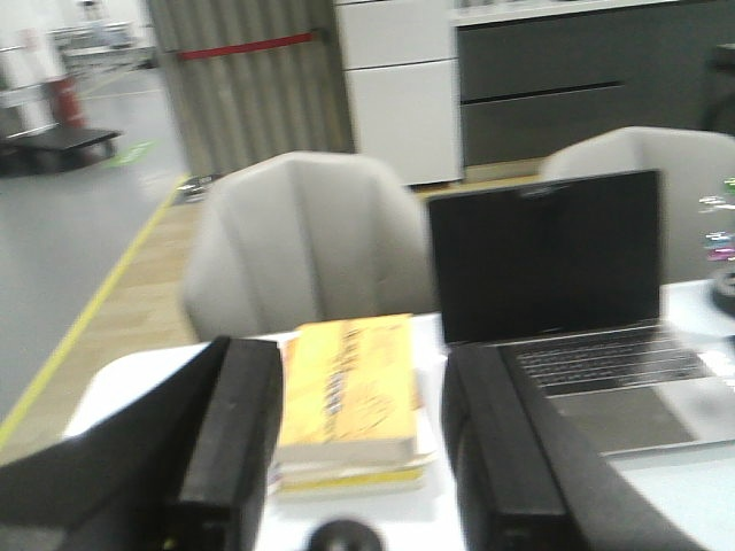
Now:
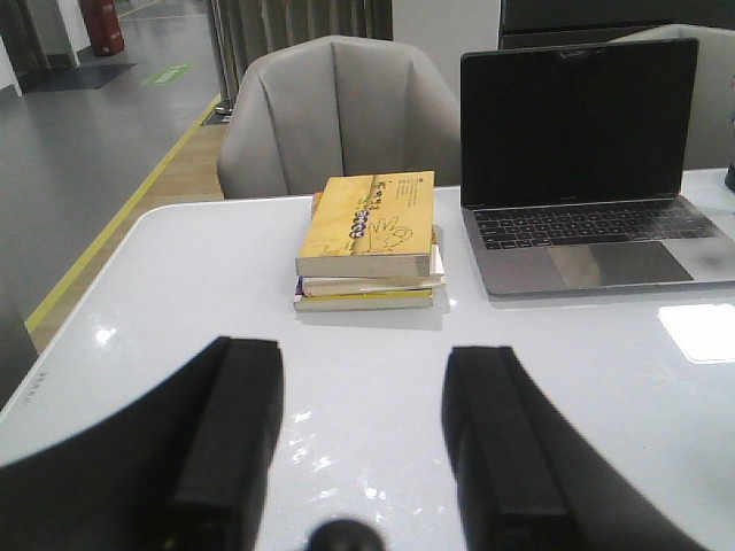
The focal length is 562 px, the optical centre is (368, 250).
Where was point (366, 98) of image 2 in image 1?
[334, 213]
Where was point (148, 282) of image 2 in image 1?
hidden
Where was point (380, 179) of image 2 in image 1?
[354, 327]
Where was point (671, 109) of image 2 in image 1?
[645, 238]
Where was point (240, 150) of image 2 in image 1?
[205, 280]
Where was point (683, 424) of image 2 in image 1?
out of view
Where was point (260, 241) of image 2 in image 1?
hidden
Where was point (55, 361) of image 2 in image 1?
out of view
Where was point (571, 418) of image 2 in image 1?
out of view
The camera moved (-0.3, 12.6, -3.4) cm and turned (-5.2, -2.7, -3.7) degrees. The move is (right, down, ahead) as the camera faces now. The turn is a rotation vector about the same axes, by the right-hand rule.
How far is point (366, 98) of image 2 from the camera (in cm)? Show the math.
Match in image 1: (334, 213)
Lens distortion: small
Corrected for the turn = (334, 213) rotated by (5.2, 2.7, 3.7) degrees = (364, 160)
Shift in y = 160 - 98 = 62 px
Pixels from centre = 160 - 250 = -90 px
Depth = (focal length * move down - pixels from centre * move ahead) / shift = (562 * 12.6 - (-90) * (-3.4)) / 62 = (7081.2 - 306) / 62 = 6775.2 / 62 = 109.3 cm
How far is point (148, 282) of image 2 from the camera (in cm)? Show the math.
Match in image 1: hidden, so can't triangulate
Estimated depth: about 69.2 cm
